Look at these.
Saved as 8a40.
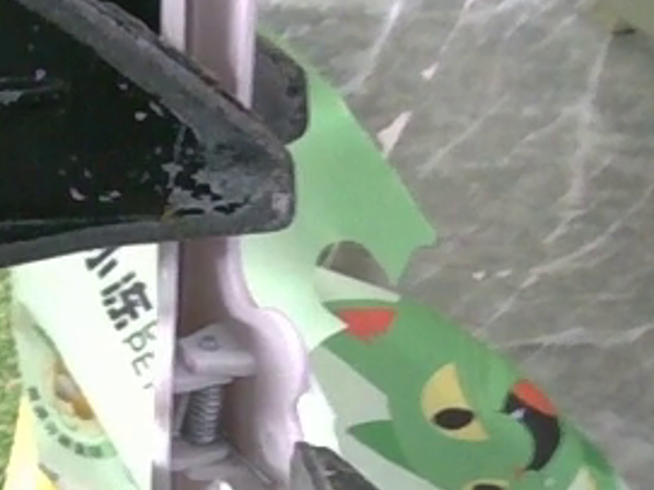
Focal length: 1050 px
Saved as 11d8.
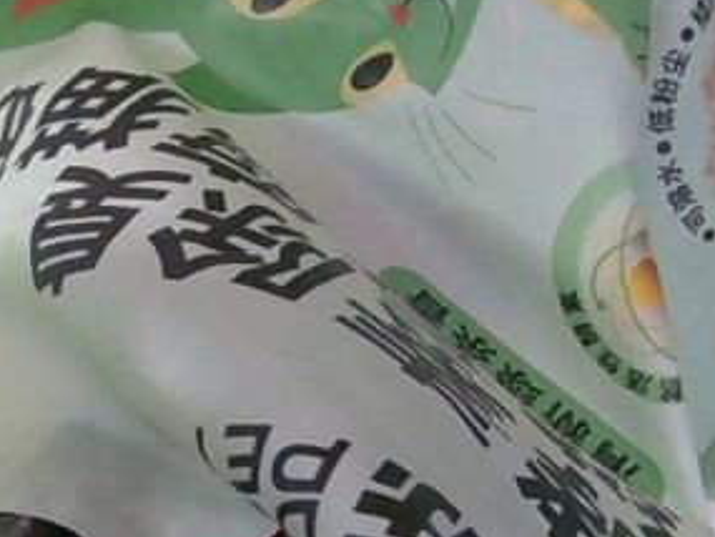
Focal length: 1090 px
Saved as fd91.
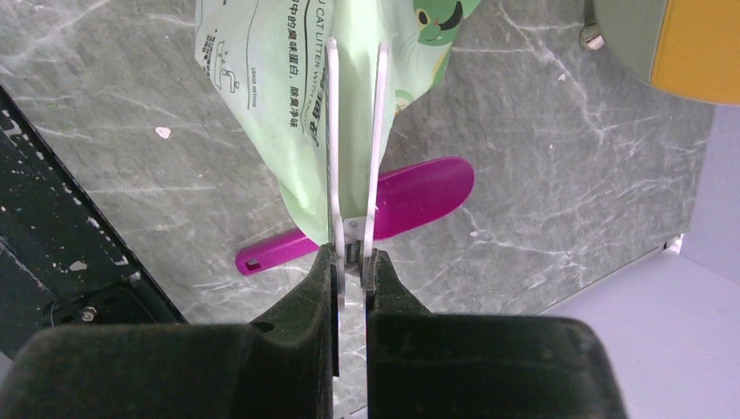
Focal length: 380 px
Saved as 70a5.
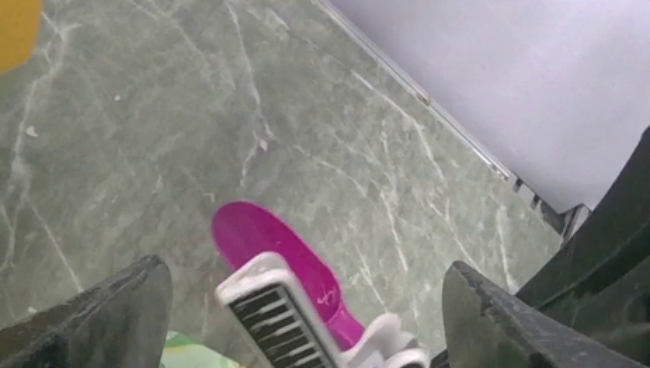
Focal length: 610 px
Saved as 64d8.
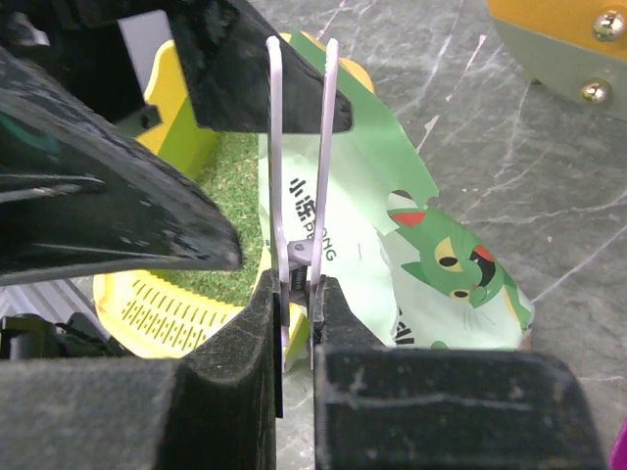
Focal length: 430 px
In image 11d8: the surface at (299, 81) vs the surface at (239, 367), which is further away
The surface at (299, 81)
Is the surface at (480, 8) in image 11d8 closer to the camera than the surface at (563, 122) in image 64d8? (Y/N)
Y
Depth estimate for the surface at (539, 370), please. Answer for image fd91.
32 mm
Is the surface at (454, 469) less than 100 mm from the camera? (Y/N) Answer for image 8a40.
N
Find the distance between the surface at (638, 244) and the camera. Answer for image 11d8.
169 mm
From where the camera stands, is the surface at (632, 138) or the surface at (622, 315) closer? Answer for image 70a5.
The surface at (622, 315)
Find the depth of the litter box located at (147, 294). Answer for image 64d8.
459 mm
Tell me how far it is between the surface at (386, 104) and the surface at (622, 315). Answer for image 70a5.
510 mm
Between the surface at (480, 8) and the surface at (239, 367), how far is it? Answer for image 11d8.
75 mm
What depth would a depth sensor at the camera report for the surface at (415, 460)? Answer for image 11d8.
127 mm
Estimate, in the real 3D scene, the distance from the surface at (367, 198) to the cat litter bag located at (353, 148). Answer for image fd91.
20 mm
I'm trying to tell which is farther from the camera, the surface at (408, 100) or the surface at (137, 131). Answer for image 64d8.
The surface at (408, 100)
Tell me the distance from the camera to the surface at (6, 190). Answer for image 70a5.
444 mm
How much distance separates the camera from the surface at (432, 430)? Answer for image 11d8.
134 mm
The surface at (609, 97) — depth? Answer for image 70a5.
638 mm
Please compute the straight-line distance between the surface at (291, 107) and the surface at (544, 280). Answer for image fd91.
480 mm
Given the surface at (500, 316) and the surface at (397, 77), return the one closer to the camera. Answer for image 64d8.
The surface at (500, 316)
